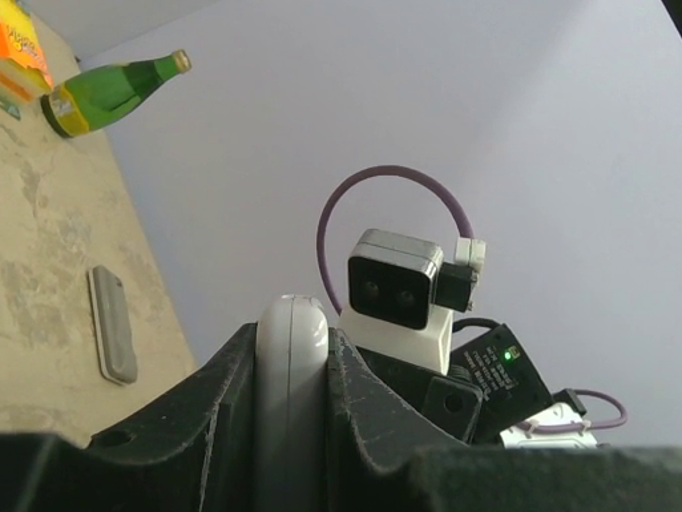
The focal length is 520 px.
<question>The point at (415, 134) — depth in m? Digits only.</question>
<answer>0.851</answer>
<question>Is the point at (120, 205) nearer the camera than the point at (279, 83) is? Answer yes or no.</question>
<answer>Yes</answer>
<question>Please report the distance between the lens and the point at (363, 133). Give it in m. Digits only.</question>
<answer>0.852</answer>
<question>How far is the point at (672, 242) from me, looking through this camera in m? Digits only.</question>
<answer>0.828</answer>
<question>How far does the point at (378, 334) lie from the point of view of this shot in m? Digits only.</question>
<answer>0.265</answer>
